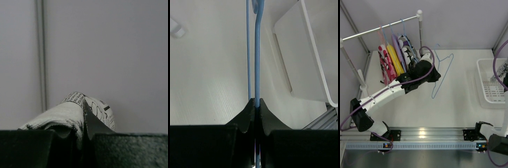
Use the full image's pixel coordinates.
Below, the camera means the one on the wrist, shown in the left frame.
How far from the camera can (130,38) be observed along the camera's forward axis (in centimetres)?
29.8

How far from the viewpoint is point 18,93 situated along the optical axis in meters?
0.590

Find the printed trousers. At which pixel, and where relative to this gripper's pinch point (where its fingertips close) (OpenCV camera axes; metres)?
(73, 110), offset (-0.005, 0.000, -0.037)

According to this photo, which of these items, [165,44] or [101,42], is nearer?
[165,44]

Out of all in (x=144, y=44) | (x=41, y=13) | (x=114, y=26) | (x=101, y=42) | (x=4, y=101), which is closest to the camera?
(x=144, y=44)

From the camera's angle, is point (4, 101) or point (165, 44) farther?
point (4, 101)

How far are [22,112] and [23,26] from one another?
0.382 m

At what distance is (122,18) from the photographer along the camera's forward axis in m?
0.302

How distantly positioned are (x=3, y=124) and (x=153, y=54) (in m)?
0.647

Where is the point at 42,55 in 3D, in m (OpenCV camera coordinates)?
(-0.170, -0.116, 0.566)

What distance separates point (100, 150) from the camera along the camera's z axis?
0.104 ft

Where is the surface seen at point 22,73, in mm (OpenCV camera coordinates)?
(-255, -44, 564)

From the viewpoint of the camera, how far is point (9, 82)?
1.792 feet

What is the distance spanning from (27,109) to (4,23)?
37.6 cm

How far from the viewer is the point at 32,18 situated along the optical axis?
0.505 metres

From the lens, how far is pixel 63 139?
0.134ft

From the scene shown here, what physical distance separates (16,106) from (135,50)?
0.545 m

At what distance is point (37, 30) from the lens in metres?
0.529
